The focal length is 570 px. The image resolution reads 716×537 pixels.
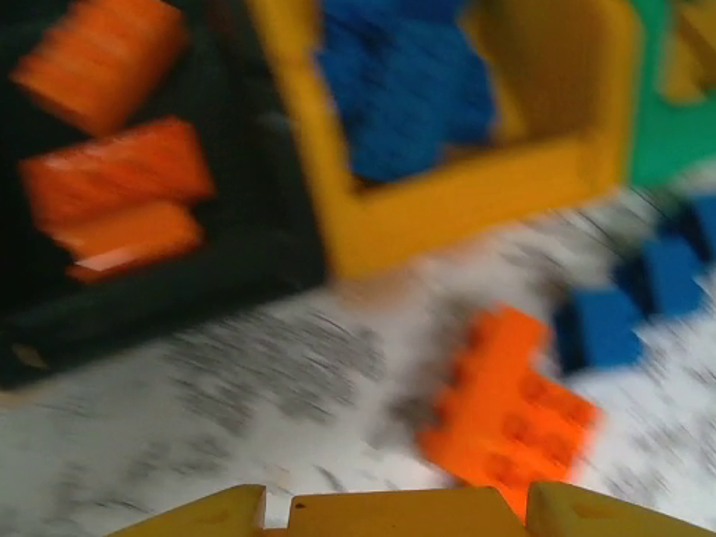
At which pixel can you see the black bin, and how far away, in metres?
[147,303], 0.198 metres

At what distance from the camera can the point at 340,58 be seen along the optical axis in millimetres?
247

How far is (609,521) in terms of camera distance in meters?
0.072

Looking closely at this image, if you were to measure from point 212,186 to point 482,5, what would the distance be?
150mm

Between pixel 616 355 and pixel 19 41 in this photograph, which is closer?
pixel 616 355

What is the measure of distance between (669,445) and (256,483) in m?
0.167

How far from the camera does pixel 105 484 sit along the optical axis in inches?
8.38

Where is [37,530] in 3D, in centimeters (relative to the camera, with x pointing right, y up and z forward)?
(-11.6, -9.5, 20.7)

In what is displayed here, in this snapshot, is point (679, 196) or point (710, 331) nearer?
point (710, 331)

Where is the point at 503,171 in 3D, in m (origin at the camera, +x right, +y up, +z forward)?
(0.054, 0.036, 0.212)

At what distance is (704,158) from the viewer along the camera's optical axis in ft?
0.759

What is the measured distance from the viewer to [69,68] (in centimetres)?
24.5

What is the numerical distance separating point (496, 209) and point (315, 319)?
0.085 m

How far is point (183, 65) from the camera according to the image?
0.272 meters

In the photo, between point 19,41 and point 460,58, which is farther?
point 19,41

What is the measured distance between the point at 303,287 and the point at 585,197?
117mm

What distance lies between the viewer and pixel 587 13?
20.3 cm

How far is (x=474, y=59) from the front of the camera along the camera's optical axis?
0.799 ft
